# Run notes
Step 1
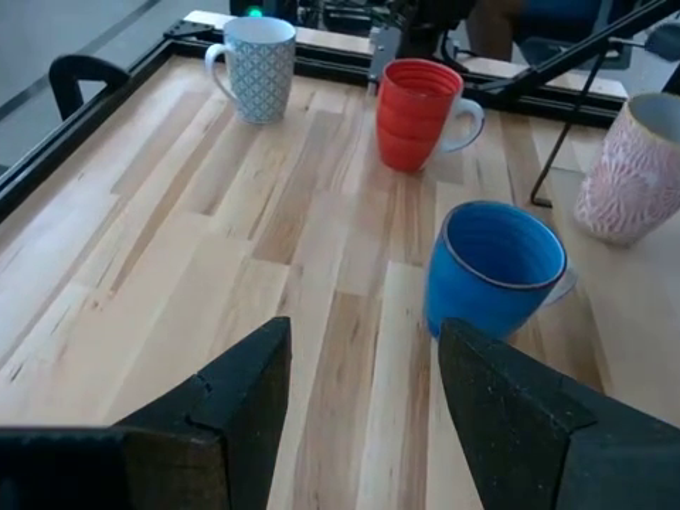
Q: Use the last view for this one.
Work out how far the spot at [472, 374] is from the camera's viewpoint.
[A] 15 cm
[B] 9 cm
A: [B]
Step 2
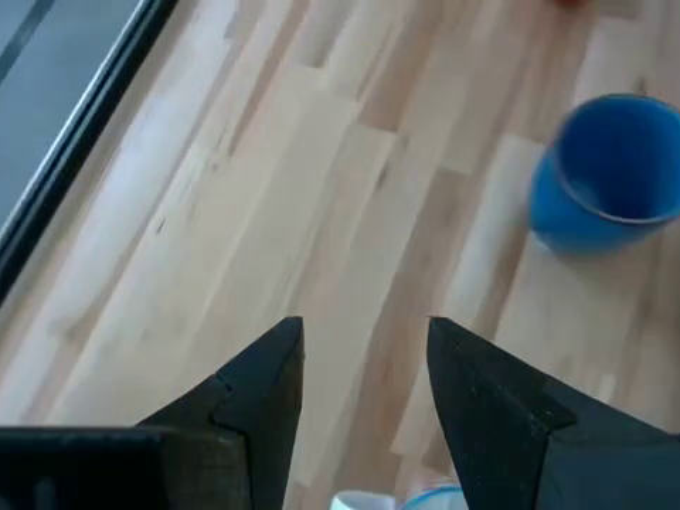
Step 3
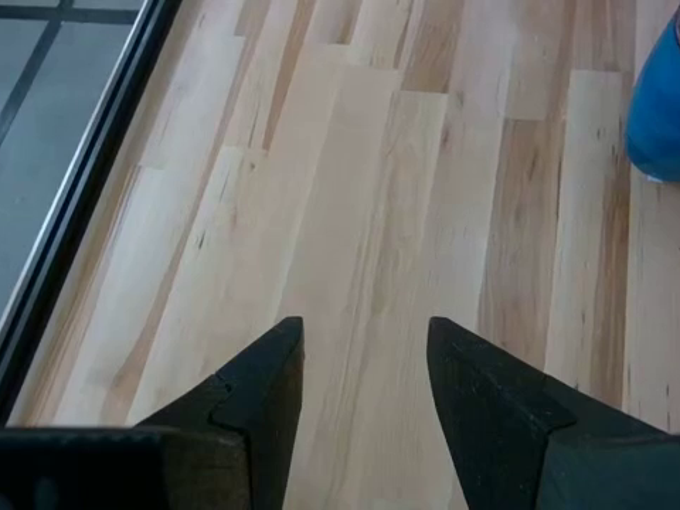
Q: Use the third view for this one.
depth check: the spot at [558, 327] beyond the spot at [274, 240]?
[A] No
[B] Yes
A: [A]
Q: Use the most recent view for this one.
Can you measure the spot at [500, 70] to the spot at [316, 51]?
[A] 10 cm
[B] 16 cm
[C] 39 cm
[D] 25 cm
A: [B]
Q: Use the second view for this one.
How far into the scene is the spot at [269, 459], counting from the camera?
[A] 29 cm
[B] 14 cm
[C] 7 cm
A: [C]
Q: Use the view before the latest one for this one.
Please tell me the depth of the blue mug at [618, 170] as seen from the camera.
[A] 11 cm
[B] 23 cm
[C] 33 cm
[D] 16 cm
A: [C]
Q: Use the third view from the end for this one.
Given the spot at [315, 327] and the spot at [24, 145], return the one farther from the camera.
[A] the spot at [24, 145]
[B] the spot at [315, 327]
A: [A]
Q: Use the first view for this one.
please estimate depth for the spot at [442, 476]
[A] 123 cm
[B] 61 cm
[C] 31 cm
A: [C]
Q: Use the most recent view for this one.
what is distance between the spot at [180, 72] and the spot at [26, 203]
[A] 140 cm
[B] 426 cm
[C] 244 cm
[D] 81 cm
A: [A]
